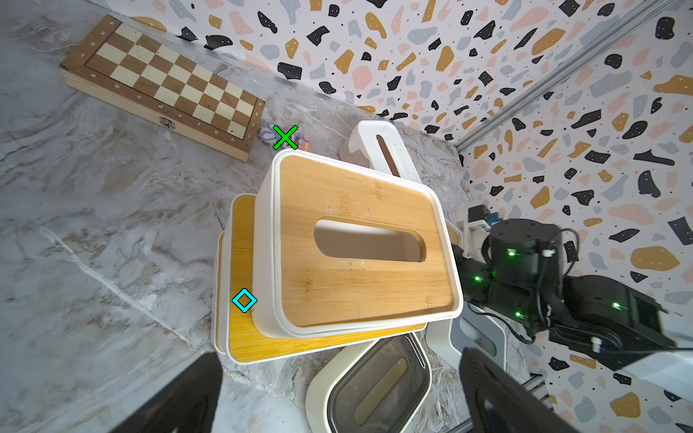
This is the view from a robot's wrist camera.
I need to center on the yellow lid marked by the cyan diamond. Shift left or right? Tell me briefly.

Hmm, left.

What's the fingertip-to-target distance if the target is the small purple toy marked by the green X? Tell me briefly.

Distance is 43.3 cm.

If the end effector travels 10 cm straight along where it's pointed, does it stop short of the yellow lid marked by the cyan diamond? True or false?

False.

